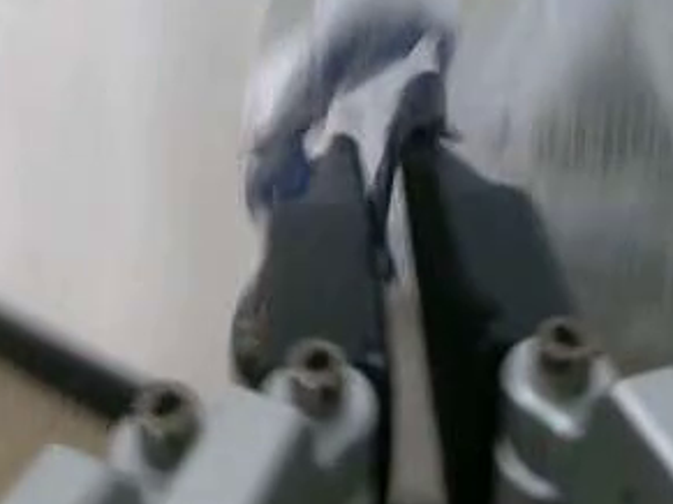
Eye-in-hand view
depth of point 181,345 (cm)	67.0
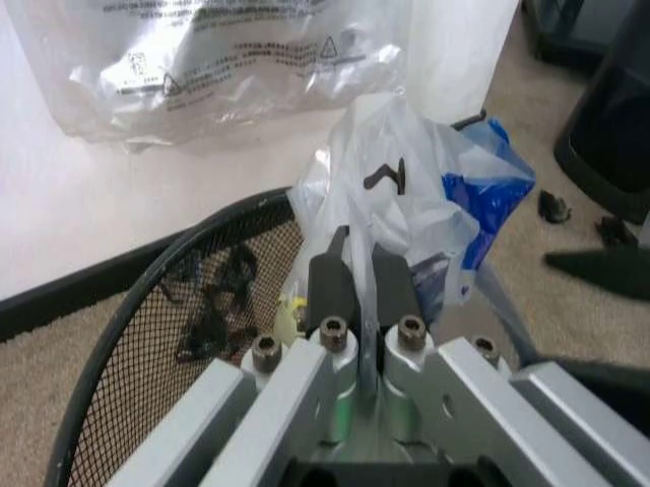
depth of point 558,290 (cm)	51.7
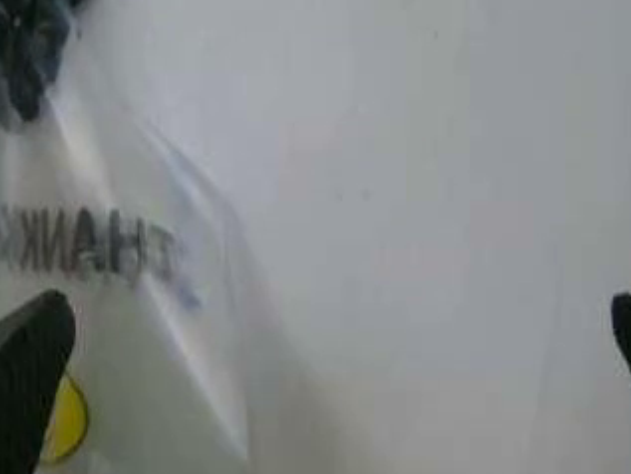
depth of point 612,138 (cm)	47.6
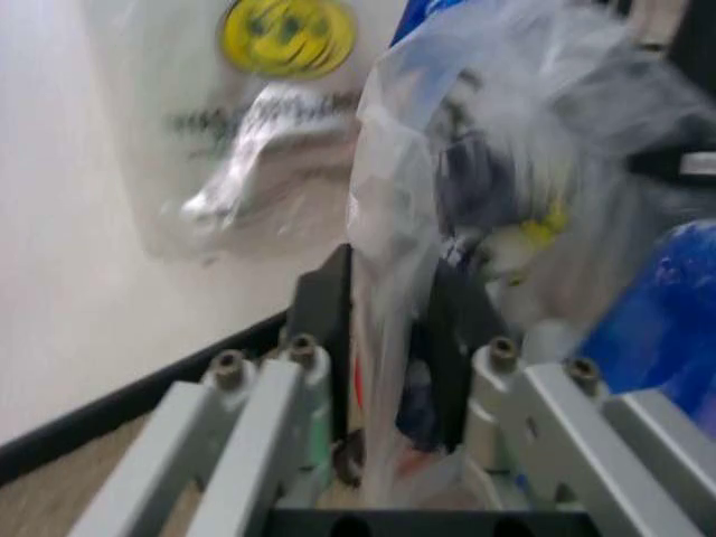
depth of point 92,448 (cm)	50.5
